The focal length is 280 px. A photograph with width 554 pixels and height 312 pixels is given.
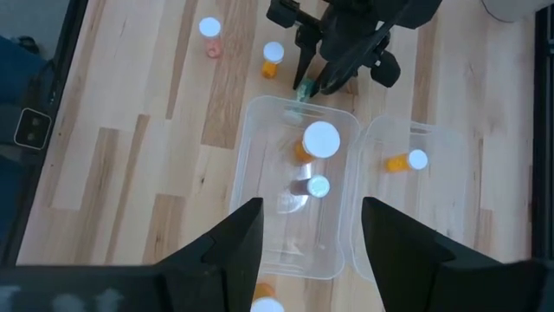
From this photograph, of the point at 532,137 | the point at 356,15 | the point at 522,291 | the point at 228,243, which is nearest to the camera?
the point at 522,291

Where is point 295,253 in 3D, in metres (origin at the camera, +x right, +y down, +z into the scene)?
(0.024, 0.132, 0.385)

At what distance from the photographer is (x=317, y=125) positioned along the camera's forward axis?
1.111 ft

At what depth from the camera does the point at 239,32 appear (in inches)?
16.19

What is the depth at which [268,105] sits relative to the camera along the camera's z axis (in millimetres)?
405

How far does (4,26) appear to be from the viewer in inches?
31.29

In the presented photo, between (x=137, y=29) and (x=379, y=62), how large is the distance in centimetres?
33.2

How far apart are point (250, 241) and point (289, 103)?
0.343 meters

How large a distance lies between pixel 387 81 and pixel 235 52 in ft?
0.709

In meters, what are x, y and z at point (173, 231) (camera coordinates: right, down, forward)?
(-0.137, 0.097, 0.365)

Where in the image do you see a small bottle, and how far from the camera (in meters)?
[316, 187], 0.333 meters

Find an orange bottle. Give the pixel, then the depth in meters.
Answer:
(319, 142), 0.336 meters

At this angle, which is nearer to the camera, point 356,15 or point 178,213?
point 356,15

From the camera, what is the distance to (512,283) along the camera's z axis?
0.039 meters

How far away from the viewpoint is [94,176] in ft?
1.173

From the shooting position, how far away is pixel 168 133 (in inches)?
14.89

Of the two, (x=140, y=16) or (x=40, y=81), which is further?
(x=140, y=16)

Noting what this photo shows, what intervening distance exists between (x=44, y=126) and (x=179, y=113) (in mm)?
158

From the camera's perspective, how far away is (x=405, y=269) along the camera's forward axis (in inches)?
2.69
